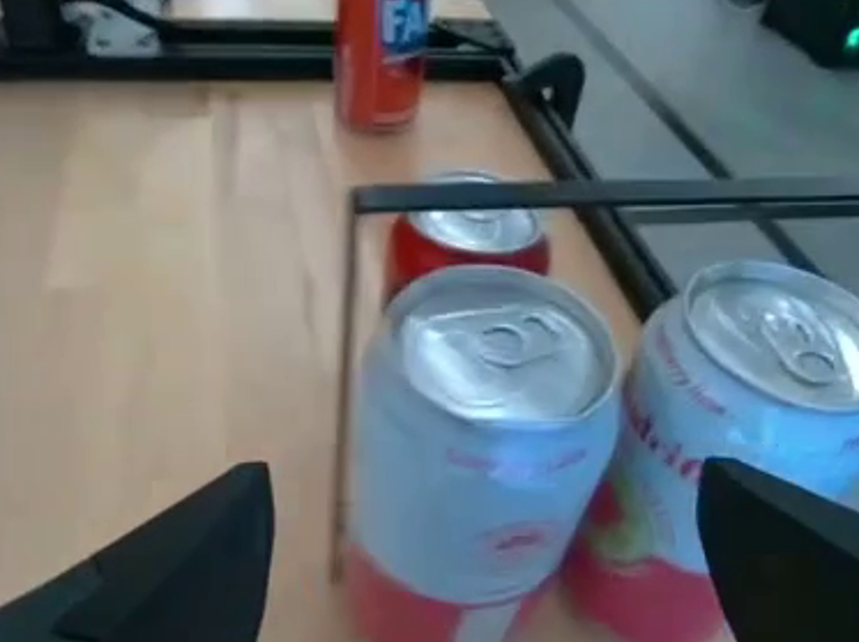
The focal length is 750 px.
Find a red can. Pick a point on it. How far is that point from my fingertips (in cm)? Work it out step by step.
Where the fingertips would meet: at (476, 506), depth ≈ 10.9 cm
Red can: at (381, 37), depth ≈ 50.0 cm
Forward = object depth − fingertip depth = 50.0 − 10.9 = 39.1 cm
Right of the fingertips ≈ -2.6 cm
Down from the fingertips ≈ -25.0 cm
Distance = √(forward² + right² + down²) = √(39.1² + (-2.6)² + (-25.0)²) = 46.5 cm
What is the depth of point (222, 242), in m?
0.448
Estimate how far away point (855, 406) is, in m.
0.172
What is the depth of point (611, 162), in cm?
219.2
